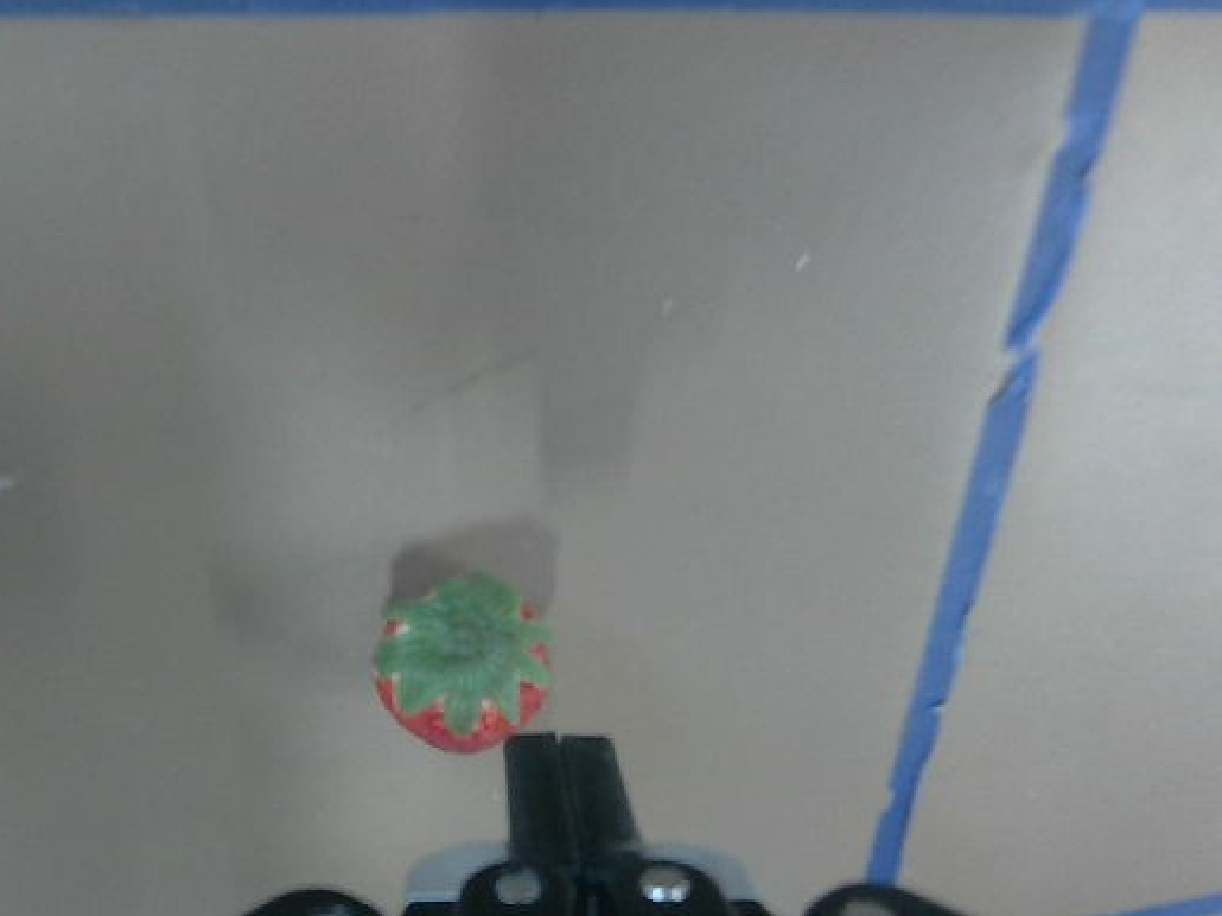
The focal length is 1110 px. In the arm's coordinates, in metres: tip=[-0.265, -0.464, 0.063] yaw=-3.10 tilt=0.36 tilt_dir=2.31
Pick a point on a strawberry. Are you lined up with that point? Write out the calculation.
Strawberry: pixel (463, 668)
Going straight down, the gripper lands at: (482, 617)
Error right in the picture ~ -0.004 m
Error up in the picture ~ -0.008 m
Picture right, in the arm's axes = (cos(yaw), sin(yaw)) = (cos(-3.10), sin(-3.10)) = (-0.999, -0.042)
Picture up, in the arm's axes = (-sin(yaw), cos(yaw)) = (0.042, -0.999)
Move = error right * picture right + error up * picture up = -0.004 * (-0.999, -0.042) + (-0.008) * (0.042, -0.999) = (0.004, 0.008) m
Goal = tip + move = (-0.265, -0.464) + (0.004, 0.008) = (-0.261, -0.456) m
Distance to move = sqrt(0.004**2 + 0.008**2) = 0.009 m
Lined up (within 0.02 m)? 0.009 < 0.02, so yes
